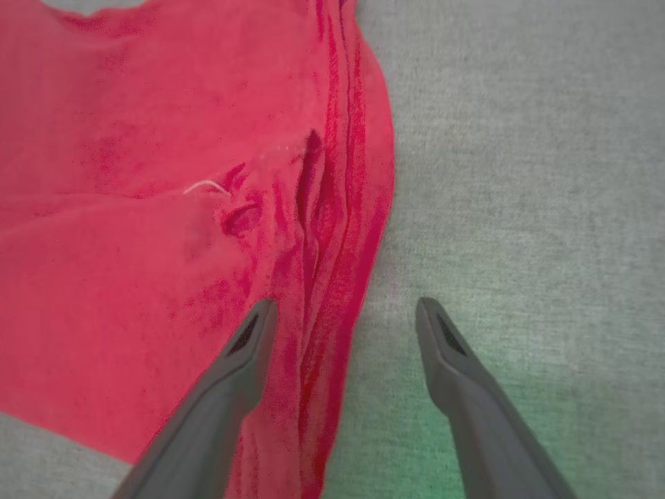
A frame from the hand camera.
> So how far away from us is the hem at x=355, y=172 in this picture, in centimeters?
~13 cm
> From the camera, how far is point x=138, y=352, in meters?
~0.12 m
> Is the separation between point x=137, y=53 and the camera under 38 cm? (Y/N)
Y
